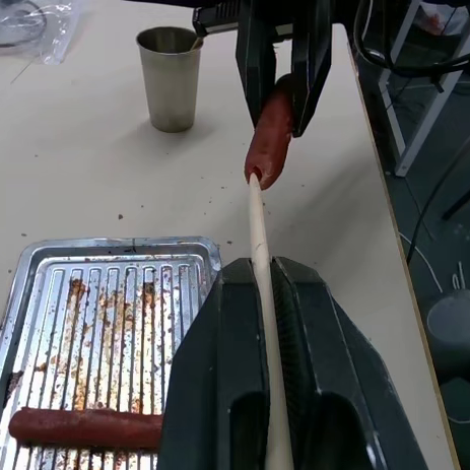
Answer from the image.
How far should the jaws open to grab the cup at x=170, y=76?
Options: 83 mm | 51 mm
51 mm
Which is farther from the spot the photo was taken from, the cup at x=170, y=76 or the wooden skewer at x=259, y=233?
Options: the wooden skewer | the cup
the cup
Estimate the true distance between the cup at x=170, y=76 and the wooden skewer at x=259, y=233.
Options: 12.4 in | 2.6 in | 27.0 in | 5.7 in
12.4 in
